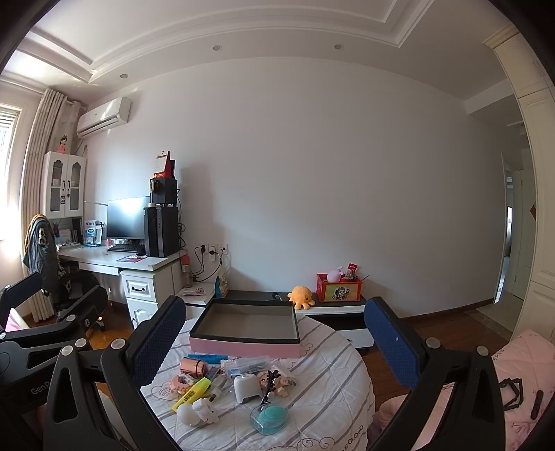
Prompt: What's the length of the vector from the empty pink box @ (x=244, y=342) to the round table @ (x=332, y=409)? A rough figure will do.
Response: 26 cm

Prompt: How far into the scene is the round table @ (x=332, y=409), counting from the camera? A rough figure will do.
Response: 29 cm

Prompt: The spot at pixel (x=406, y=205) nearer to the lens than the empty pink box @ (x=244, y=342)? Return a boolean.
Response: false

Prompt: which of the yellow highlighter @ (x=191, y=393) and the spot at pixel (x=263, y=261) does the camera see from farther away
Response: the spot at pixel (x=263, y=261)

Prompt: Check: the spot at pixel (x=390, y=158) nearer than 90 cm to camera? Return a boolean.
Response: false

